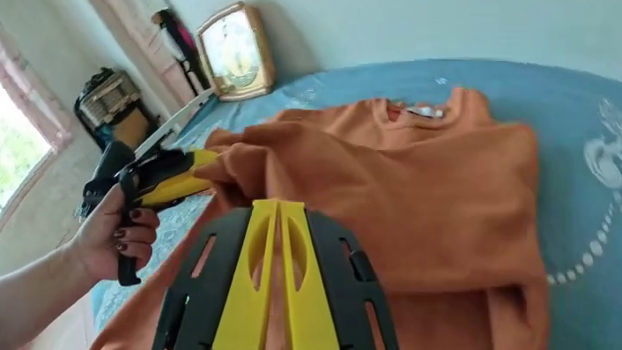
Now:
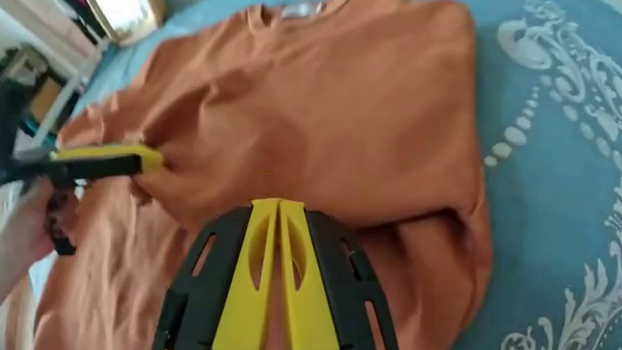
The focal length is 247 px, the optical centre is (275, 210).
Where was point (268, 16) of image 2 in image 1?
[393, 112]
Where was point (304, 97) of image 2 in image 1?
[446, 200]
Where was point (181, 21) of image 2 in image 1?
[292, 92]
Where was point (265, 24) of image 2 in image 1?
[391, 119]
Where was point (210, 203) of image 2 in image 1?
hidden
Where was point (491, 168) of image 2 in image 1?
[578, 272]
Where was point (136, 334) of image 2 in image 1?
out of view
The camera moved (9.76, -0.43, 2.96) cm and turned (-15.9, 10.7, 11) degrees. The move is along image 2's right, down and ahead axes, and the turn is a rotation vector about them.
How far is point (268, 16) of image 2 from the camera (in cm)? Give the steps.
Match in image 1: (393, 112)
Lens distortion: too large to triangulate
Depth by eye ~ 30.6 cm
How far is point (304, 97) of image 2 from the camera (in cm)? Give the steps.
Match in image 1: (446, 200)
Lens distortion: too large to triangulate
Depth by eye ~ 20.4 cm
